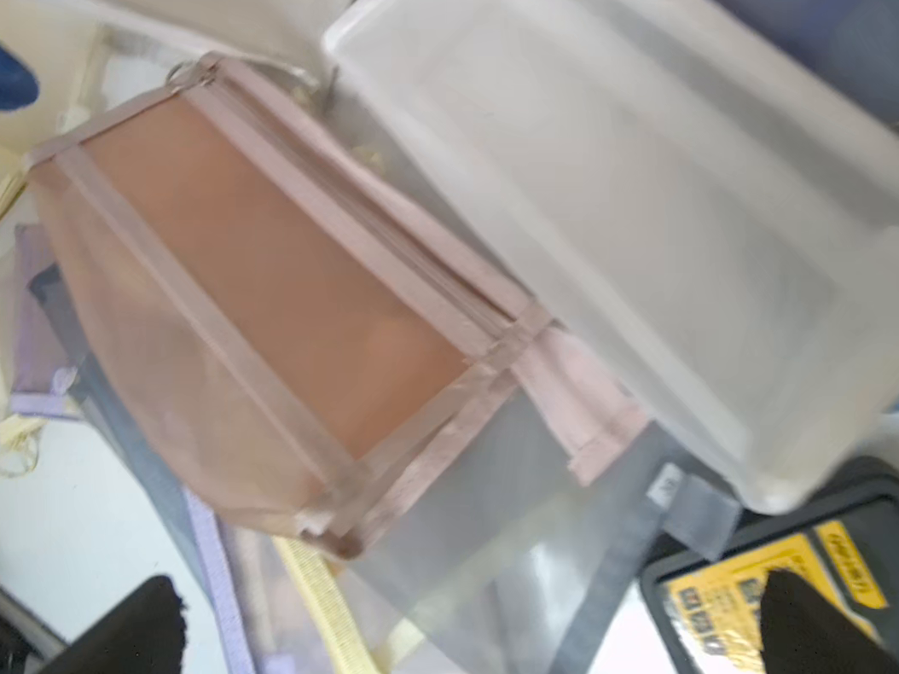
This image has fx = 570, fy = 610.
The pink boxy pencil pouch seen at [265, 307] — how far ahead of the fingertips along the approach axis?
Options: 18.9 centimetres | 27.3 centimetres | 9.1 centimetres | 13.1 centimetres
13.1 centimetres
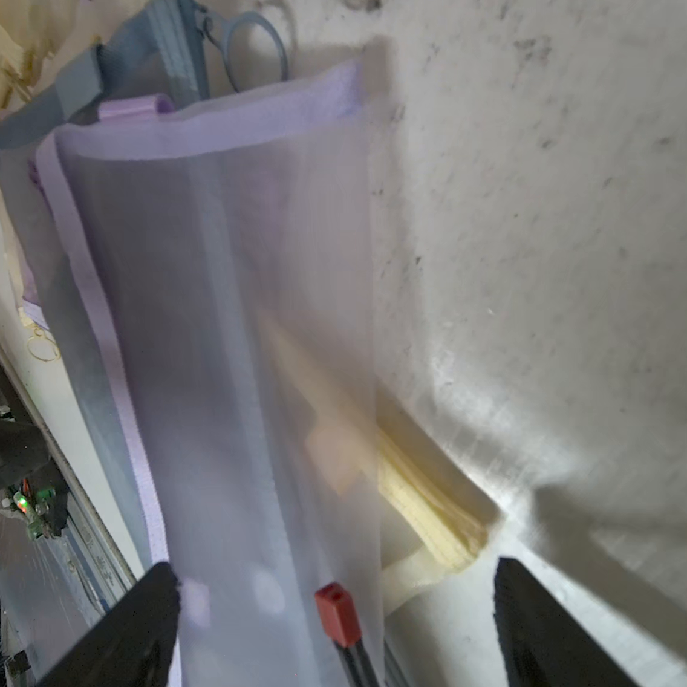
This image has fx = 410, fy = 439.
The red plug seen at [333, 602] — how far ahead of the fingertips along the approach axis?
1.5 centimetres.
